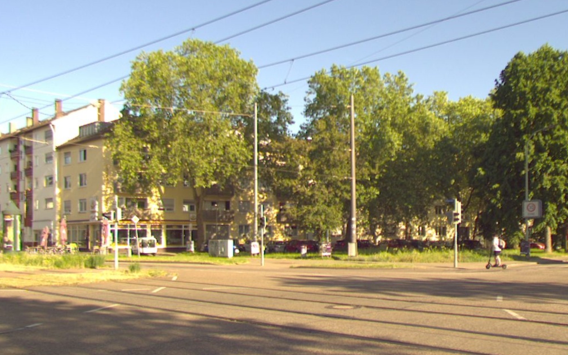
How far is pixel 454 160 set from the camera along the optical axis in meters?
52.8

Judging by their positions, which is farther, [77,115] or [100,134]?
[77,115]

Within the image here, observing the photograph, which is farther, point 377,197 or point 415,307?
point 377,197

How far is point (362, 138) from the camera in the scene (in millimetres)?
53021

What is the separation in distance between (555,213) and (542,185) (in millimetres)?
3466

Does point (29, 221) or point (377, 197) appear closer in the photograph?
point (377, 197)

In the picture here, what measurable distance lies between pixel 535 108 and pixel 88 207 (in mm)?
47983

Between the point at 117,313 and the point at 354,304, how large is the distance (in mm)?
4895

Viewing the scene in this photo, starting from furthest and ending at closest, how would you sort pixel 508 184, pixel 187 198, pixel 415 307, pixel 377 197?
pixel 187 198
pixel 377 197
pixel 508 184
pixel 415 307

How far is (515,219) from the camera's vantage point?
137ft

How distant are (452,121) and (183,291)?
5238 cm

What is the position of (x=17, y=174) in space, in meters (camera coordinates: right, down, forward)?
(-35.99, -0.26, 79.87)

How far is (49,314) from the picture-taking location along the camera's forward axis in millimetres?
11122

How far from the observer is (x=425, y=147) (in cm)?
5593

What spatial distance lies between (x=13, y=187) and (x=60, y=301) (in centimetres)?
7585

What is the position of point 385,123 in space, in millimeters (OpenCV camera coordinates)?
(9338, -4771, 51359)

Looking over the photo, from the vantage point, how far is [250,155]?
5438cm

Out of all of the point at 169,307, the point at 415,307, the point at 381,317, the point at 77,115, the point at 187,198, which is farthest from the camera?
the point at 77,115

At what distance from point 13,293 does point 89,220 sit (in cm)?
5088

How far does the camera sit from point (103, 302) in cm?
1349

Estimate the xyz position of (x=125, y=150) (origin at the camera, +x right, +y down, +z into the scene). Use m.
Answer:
(-15.62, -2.50, 57.92)

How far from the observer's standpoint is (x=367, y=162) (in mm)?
57608

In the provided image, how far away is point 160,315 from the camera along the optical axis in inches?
416
